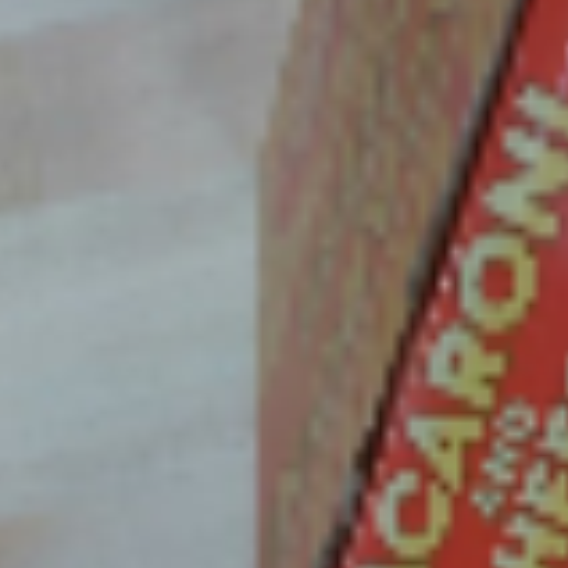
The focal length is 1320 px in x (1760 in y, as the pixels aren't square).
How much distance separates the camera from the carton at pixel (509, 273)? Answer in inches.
about 6.3 inches
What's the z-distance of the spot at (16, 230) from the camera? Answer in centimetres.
about 34.2 centimetres
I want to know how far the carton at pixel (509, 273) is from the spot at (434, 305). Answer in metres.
about 0.010 metres
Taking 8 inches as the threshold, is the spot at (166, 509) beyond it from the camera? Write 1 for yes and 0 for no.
1
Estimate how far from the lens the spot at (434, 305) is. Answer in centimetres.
about 16.5 centimetres
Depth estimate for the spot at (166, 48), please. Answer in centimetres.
about 32.5 centimetres
